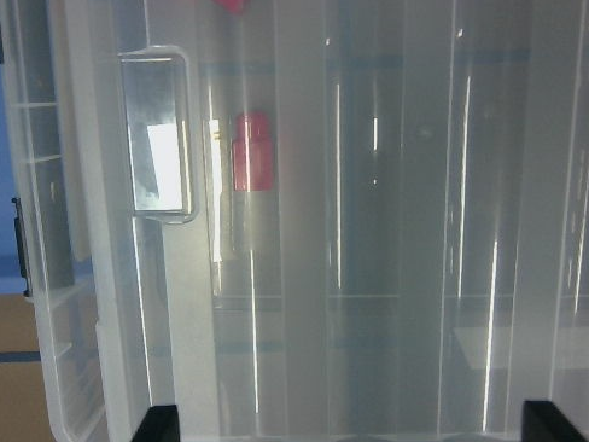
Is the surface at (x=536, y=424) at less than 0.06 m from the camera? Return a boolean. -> false
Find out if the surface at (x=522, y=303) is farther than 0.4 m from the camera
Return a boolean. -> false
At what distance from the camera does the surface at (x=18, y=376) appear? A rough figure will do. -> The surface at (x=18, y=376) sits 0.50 m from the camera.
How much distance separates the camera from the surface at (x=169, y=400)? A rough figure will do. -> The surface at (x=169, y=400) has a depth from the camera of 0.30 m.
